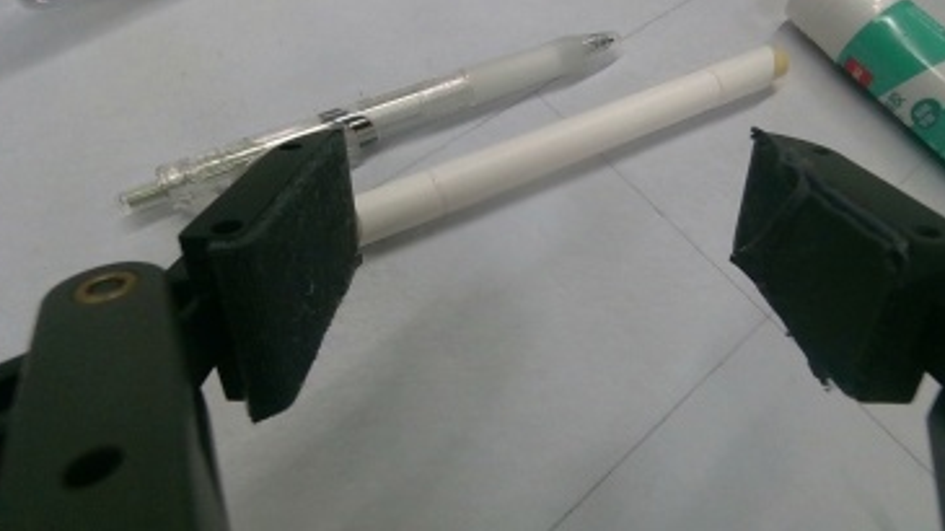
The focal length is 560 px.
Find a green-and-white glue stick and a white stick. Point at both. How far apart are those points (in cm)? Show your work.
Green-and-white glue stick: at (941, 84), depth: about 15.8 cm
White stick: at (570, 138), depth: about 15.8 cm
Difference across the image: about 10.7 cm
Depth difference = 15.8 - 15.8 = 0.0 cm
Straight-line distance = sqrt(difference across the image^2 + depth difference^2) = sqrt(10.7^2 + 0.0^2) = 10.7 cm
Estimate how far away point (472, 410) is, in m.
0.128
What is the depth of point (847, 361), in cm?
7.9
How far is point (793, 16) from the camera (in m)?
0.188
